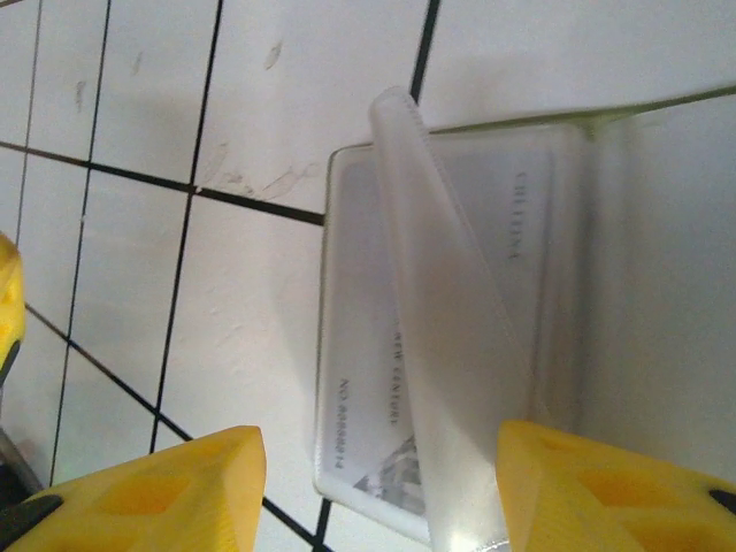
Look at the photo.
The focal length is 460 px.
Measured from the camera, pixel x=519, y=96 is 10.7 centimeters away.
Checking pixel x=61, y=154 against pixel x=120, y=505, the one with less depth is pixel x=120, y=505.
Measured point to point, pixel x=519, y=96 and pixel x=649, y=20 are 2.8 centimeters apart.
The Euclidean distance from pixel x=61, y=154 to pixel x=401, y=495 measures 27.4 centimeters.
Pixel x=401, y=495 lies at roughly 11.1 centimeters from the camera.
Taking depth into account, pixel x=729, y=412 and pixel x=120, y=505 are 9.8 centimeters apart.
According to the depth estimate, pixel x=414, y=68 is 12.4 centimeters from the camera.
